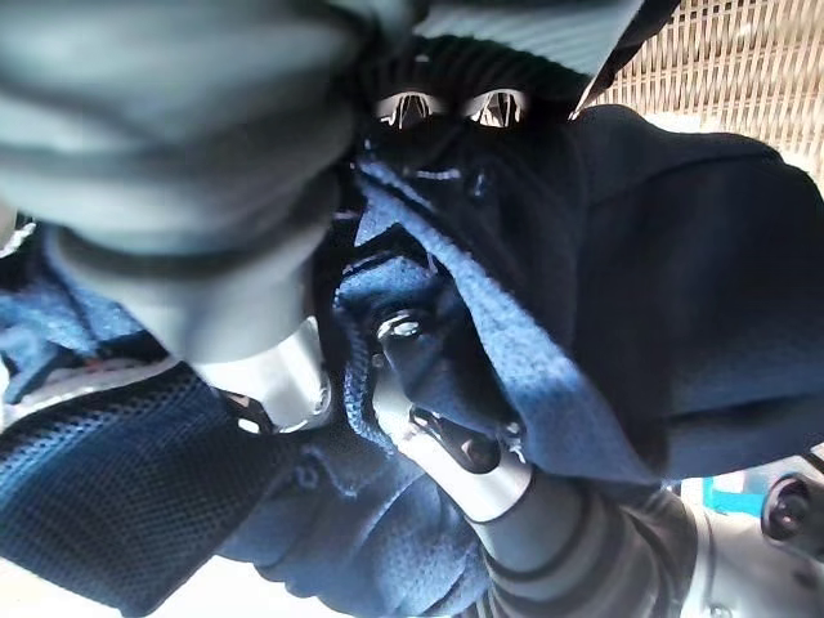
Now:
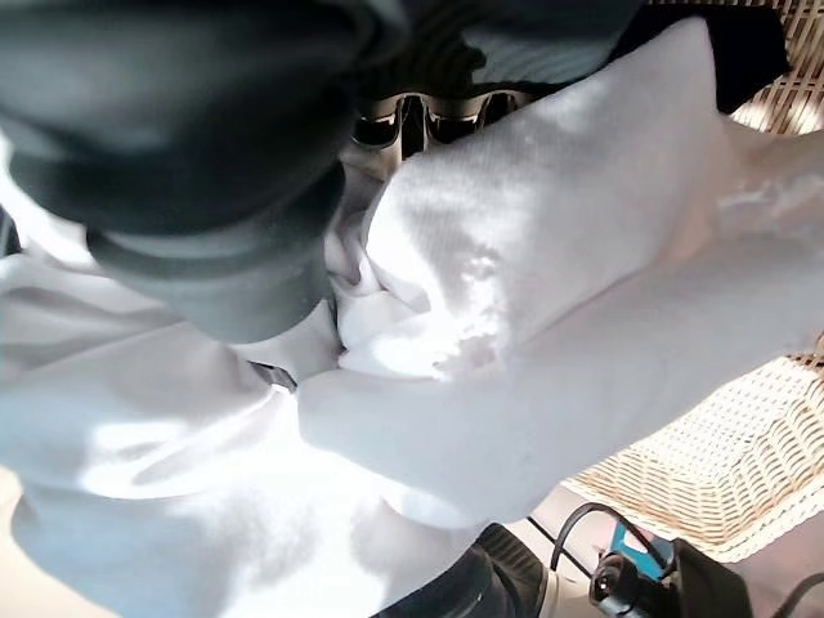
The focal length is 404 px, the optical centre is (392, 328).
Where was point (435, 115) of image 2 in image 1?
on the gripper
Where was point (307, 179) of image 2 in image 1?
on the gripper
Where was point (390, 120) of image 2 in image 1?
on the gripper
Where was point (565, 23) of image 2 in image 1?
moved
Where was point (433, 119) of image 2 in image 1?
on the gripper
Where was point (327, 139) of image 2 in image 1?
on the gripper
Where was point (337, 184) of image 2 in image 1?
on the gripper
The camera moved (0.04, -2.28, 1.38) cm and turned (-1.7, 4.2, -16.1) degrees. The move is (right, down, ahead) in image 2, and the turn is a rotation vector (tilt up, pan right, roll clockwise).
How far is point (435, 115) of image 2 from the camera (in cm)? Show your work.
Same point in image 1: it moves with the camera, so can't triangulate
Depth by eye ≈ 7.4 cm
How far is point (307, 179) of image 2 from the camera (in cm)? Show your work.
Same point in image 1: it moves with the camera, so can't triangulate
Depth by eye ≈ 6.0 cm
